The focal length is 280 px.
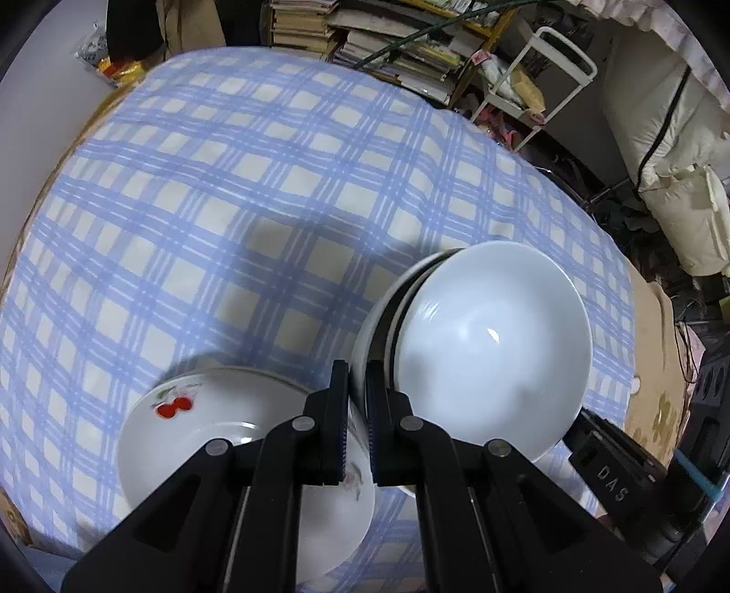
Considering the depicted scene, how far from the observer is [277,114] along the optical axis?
237 mm

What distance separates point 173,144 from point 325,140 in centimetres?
15.7

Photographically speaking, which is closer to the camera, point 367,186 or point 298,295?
point 298,295

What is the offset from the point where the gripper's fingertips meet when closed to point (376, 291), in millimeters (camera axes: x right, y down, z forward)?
(11, -39, 84)

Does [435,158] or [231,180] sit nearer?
[231,180]

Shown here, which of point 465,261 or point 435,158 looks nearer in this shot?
point 465,261

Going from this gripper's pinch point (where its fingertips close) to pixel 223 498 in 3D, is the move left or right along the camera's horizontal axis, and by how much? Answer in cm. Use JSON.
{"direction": "left", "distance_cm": 3.4}

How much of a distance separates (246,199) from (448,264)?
0.171m

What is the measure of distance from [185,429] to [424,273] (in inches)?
7.36

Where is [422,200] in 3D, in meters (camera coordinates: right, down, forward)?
(0.056, -0.089, 0.246)

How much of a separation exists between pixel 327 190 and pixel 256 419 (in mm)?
184

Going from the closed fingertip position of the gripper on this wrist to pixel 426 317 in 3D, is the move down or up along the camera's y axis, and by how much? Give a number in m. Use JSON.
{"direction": "up", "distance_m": 0.025}

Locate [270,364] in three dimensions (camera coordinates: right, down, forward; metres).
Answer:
(-0.063, 0.047, 0.186)

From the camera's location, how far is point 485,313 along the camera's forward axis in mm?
141

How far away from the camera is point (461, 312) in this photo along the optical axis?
0.450 ft

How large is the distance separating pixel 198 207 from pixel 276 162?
7.9 centimetres

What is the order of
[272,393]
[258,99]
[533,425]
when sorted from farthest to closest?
[258,99]
[272,393]
[533,425]

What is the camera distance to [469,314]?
139 millimetres

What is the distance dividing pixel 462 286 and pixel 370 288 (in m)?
0.094

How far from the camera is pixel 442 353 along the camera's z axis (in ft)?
0.451

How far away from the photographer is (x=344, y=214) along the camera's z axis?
0.218 m

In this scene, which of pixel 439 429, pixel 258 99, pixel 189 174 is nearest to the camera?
pixel 439 429

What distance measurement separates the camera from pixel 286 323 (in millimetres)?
193

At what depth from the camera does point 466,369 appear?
14.2cm

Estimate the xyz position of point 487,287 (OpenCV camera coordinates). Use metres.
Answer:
(0.065, -0.005, 0.135)

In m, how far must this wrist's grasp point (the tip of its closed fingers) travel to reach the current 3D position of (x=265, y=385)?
0.066

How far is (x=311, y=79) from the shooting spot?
258 millimetres
